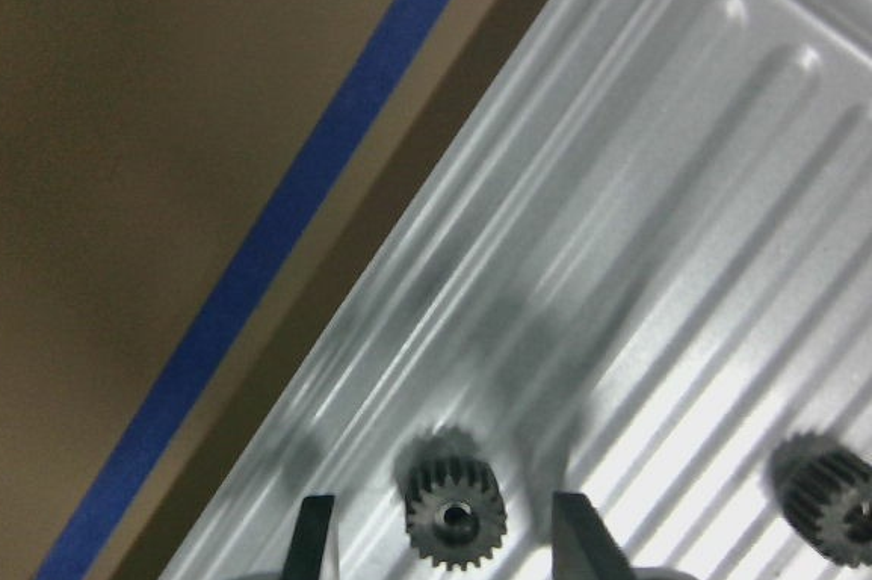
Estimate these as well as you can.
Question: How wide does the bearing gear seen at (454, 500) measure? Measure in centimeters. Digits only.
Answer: 2.1

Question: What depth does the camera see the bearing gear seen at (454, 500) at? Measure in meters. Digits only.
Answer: 0.146

